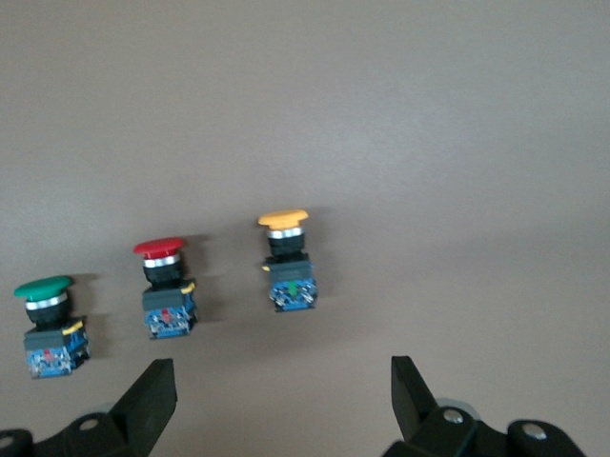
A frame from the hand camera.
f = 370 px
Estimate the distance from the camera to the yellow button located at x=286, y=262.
29.0 cm
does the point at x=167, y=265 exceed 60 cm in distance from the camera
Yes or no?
no
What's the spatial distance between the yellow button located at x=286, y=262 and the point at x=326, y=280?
4.7 cm
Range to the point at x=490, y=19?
29.2 cm
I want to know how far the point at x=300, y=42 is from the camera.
29.5 cm
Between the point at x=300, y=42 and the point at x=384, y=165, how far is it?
12.0 cm
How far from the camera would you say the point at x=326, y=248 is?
31.5 cm
